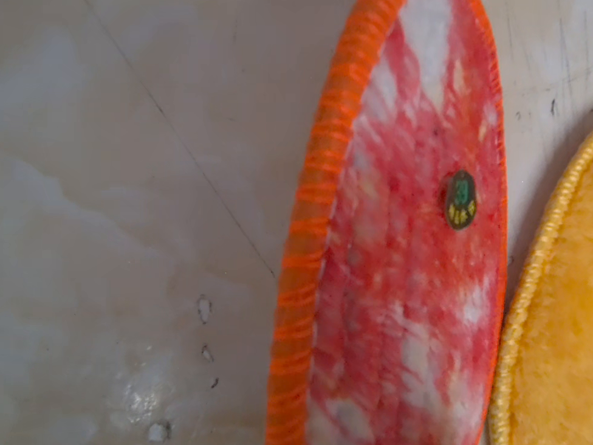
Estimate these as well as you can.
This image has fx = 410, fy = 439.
Depth estimate for the point at (x=420, y=108), please. 3.2 inches
What margin of depth does the point at (x=129, y=284) have over the red-white mottled insole at (x=395, y=298)? 1.0 inches
Tell me the distance between the camera and the point at (x=110, y=0). 3.7 inches
Give me the depth of the point at (x=473, y=16). 3.6 inches
Given the point at (x=397, y=211) and the point at (x=28, y=426), return the one farther from the camera. The point at (x=28, y=426)
